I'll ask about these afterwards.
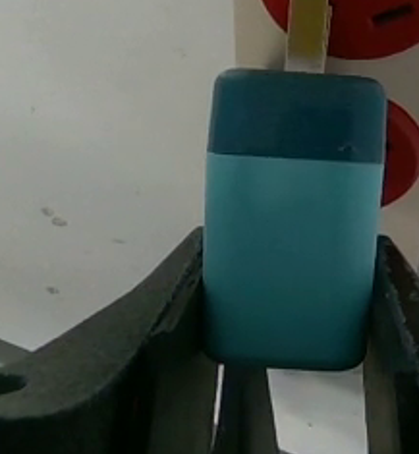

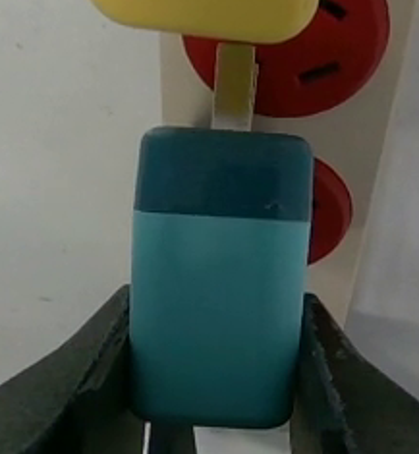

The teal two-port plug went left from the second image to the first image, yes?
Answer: no
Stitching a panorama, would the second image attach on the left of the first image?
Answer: no
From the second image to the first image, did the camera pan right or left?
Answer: left
